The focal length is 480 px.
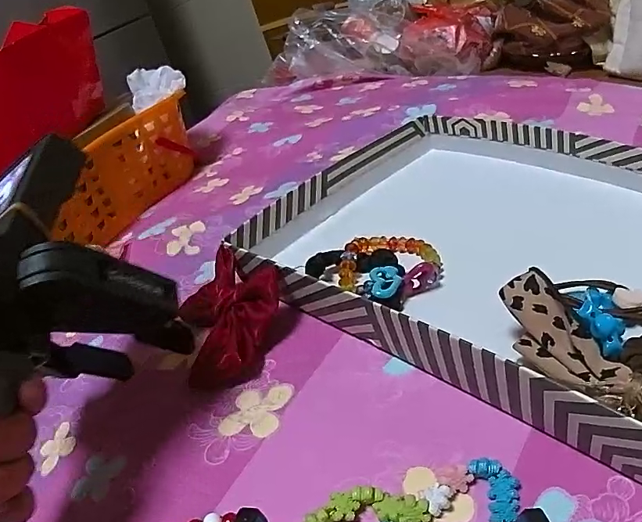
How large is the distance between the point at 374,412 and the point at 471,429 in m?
0.05

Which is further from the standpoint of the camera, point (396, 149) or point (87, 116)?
point (87, 116)

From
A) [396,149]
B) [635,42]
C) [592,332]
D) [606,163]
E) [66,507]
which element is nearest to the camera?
[592,332]

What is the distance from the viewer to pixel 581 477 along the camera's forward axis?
152mm

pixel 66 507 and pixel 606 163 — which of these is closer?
pixel 66 507

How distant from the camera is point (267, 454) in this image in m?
0.21

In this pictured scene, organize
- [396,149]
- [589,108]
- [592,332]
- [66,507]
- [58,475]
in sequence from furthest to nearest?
[589,108] → [396,149] → [58,475] → [66,507] → [592,332]

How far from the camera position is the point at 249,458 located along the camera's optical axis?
216mm

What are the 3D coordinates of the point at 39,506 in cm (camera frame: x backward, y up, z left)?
(-23.7, -13.6, 18.4)

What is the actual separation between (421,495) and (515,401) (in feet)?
0.18

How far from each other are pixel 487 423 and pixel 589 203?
0.20 meters

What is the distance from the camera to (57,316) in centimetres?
17.8

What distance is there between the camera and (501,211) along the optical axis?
322 millimetres

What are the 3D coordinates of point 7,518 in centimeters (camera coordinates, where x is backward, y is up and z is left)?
(-14.9, -9.3, 13.6)

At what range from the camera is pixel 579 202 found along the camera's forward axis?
30.7cm

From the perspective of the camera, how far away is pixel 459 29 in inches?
32.60

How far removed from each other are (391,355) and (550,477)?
105mm

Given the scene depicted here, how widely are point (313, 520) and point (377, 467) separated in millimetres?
38

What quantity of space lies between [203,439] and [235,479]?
0.121 ft

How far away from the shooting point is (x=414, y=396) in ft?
0.70

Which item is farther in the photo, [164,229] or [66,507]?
[164,229]

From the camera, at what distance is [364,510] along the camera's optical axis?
6.72 inches

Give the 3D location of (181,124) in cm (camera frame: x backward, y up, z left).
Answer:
(-61.0, 18.9, 18.5)
